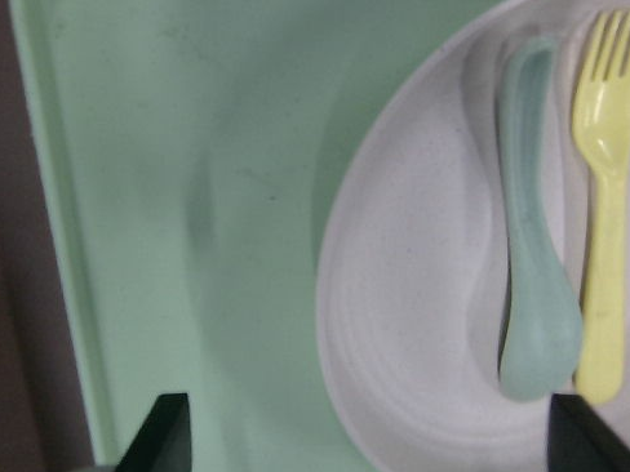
Depth estimate for the point at (576, 244), please. In millimetres, please. Digits only. 237
Depth estimate for the point at (136, 120), please. In millimetres, please. Digits only. 168
Depth estimate for the point at (532, 360), please. In millimetres, please. Digits only. 239
